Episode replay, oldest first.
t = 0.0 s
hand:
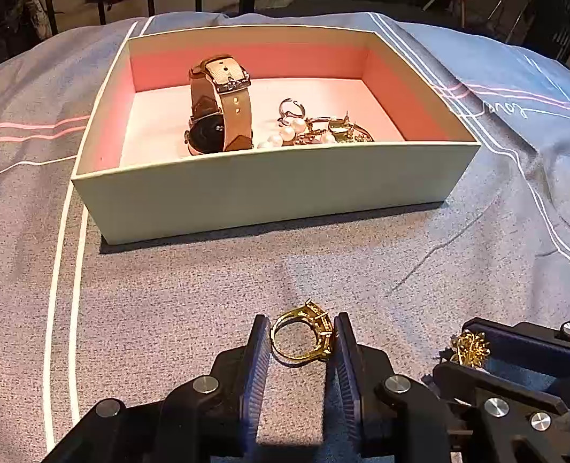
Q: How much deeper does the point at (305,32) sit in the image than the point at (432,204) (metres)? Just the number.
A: 0.034
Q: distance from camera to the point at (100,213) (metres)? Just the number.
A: 0.128
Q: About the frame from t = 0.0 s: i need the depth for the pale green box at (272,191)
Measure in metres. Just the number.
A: 0.145
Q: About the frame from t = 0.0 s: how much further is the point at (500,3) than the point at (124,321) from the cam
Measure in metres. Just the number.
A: 1.715
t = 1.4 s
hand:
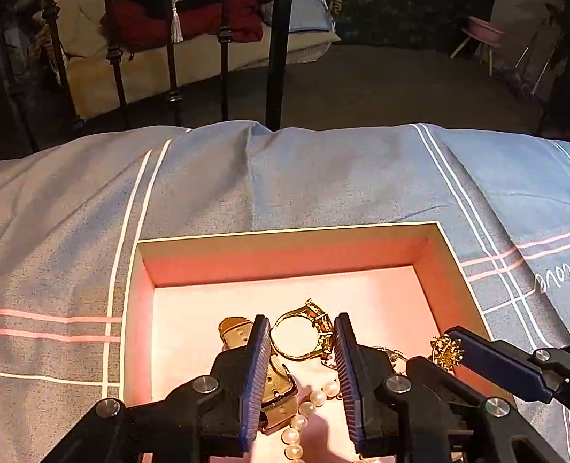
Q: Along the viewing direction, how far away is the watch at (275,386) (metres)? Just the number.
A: 0.129
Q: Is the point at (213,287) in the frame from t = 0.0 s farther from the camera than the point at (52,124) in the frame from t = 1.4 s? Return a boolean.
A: false
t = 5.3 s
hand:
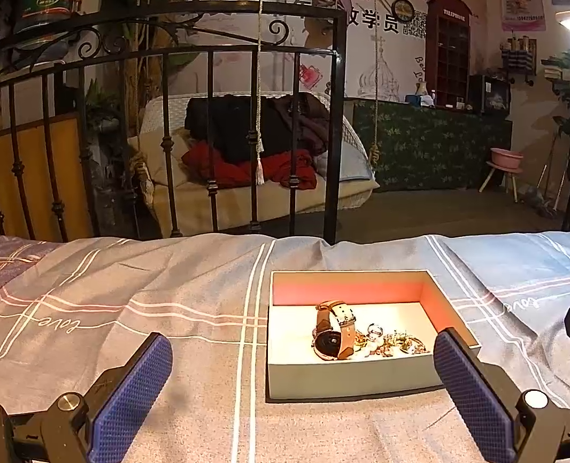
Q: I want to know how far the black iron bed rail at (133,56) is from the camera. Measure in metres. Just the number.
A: 0.659
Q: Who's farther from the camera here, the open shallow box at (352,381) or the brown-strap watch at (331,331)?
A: brown-strap watch
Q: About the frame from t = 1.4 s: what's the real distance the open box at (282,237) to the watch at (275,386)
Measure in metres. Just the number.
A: 0.090
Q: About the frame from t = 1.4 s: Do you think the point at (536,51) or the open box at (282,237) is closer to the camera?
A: open box at (282,237)
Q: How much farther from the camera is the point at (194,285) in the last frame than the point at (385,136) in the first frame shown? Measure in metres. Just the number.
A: 0.174
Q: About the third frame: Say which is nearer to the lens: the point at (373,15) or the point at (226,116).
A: point at (226,116)
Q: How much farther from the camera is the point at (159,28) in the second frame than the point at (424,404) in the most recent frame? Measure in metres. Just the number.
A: 0.649
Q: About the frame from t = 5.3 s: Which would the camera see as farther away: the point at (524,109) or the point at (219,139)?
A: point at (524,109)
